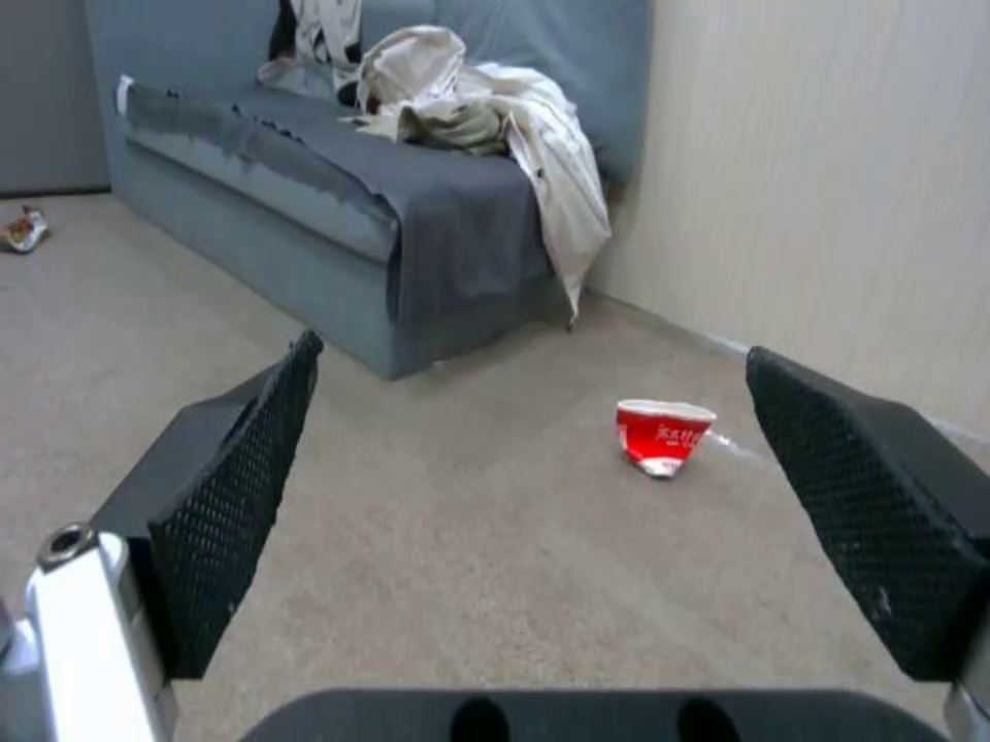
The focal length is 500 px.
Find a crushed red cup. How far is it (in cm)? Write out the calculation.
Position in the image: (661, 434)
Endpoints: (619, 435), (698, 442)
Span in the image = √((698 − 619)² + (442 − 435)²) = 79 px
True span ≈ 12.2 cm
Depth = focal length × true span / span in the image = 500 × 12.2 / 79 = 77.2 cm
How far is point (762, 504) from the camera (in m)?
0.756
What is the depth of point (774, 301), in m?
1.157
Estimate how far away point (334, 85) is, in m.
1.595
